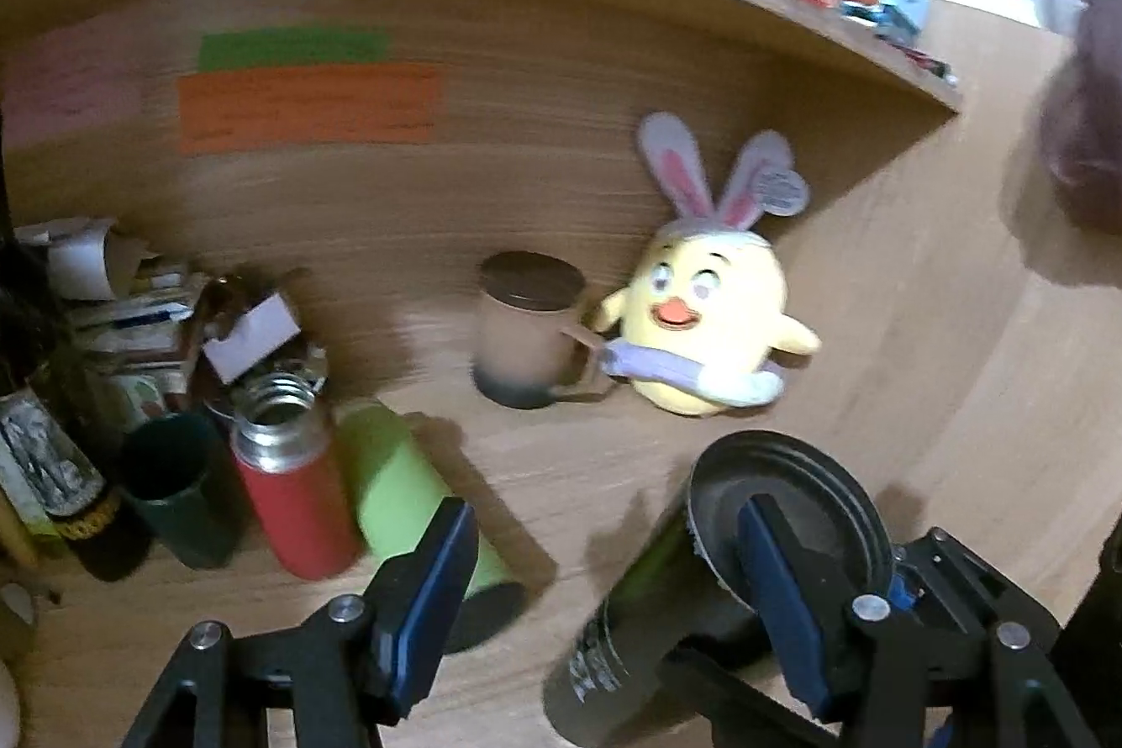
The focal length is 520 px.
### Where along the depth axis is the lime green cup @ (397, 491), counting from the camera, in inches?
11.0 inches

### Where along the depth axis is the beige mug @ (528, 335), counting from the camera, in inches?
16.0 inches

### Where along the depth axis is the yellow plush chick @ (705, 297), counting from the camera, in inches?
16.8 inches

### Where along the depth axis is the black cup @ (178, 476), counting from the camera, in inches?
9.7 inches

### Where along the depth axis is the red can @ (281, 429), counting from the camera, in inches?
8.4 inches

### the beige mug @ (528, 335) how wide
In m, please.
0.099 meters

